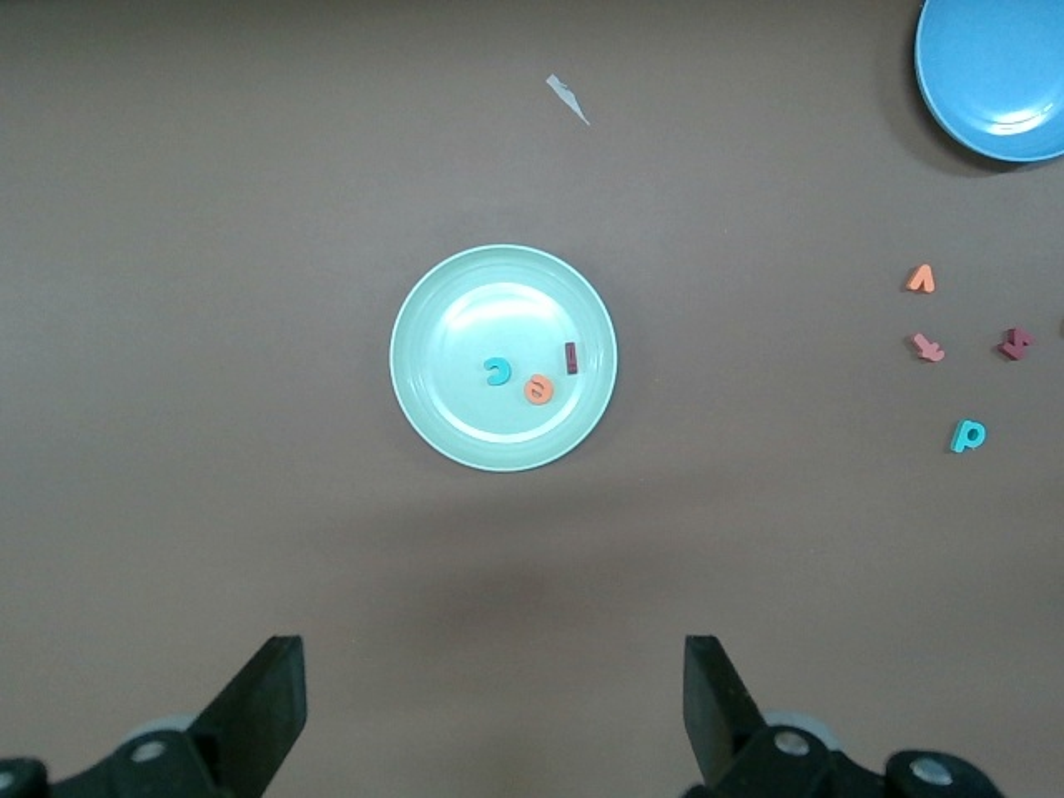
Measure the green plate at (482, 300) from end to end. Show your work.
True size ≈ 19.8 cm
Endpoints: (389, 358), (617, 358)
Size in the image = 617 - 389 = 228 px
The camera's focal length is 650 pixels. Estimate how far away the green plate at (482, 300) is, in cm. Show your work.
Distance from the camera = focal length · true size / size in the image = 650 · 19.8 / 228 = 56.4 cm
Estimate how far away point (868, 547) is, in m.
0.606
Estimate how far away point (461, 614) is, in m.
0.600
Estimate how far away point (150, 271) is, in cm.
56.9
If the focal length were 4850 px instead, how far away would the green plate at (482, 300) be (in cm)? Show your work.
Distance from the camera = focal length · true size / size in the image = 4850 · 19.8 / 228 = 421.2 cm
